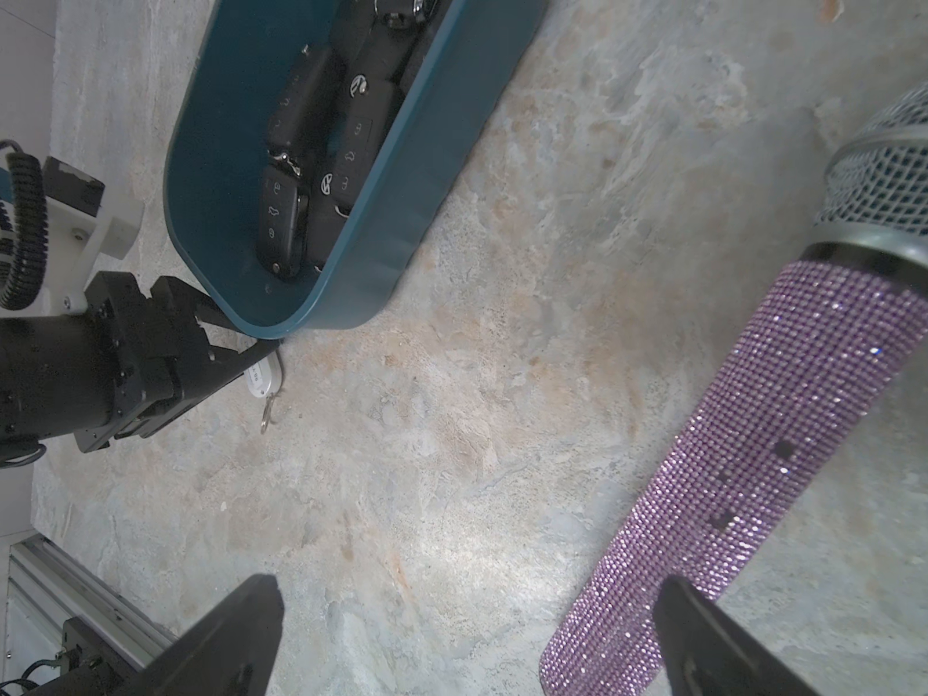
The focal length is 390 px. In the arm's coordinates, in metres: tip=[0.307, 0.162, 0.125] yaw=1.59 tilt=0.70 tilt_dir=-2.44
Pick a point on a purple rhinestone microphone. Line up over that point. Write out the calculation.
Purple rhinestone microphone: at (927, 177)
Where the gripper would land: (574, 487)
Offset right in the image ≈ 0.107 m
Offset up in the image ≈ 0.099 m
Image right, in the arm's axes = (cos(yaw), sin(yaw)) = (cos(1.59), sin(1.59)) = (-0.019, 1.000)
Image up, in the arm's axes = (-sin(yaw), cos(yaw)) = (-1.000, -0.019)
Move = offset right × image right + offset up × image up = 0.107 × (-0.019, 1.000) + 0.099 × (-1.000, -0.019) = (-0.101, 0.105) m
New position = tip + move = (0.307, 0.162) + (-0.101, 0.105) = (0.206, 0.267) m
Distance to move = √((-0.101)² + 0.105²) = 0.146 m
Lined up before moving (within 0.02 m)? 0.146 ≥ 0.02, so no
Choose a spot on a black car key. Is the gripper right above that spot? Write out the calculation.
Black car key: at (281, 240)
Where the gripper would land: (574, 487)
Offset right in the image ≈ -0.189 m
Offset up in the image ≈ 0.138 m
Image right, in the arm's axes = (cos(yaw), sin(yaw)) = (cos(1.59), sin(1.59)) = (-0.019, 1.000)
Image up, in the arm's axes = (-sin(yaw), cos(yaw)) = (-1.000, -0.019)
Move = offset right × image right + offset up × image up = -0.189 × (-0.019, 1.000) + 0.138 × (-1.000, -0.019) = (-0.134, -0.192) m
New position = tip + move = (0.307, 0.162) + (-0.134, -0.192) = (0.173, -0.030) m
Distance to move = √((-0.134)² + (-0.192)²) = 0.234 m
Lined up (within 0.02 m)? 0.234 ≥ 0.02, so no
